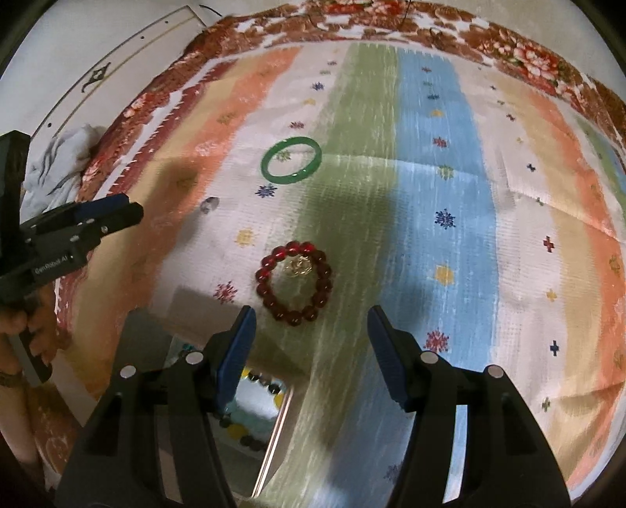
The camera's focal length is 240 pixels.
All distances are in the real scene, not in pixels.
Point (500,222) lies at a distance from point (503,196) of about 1.5 inches.
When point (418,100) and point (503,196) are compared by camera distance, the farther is point (418,100).
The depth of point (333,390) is 6.6 inches.
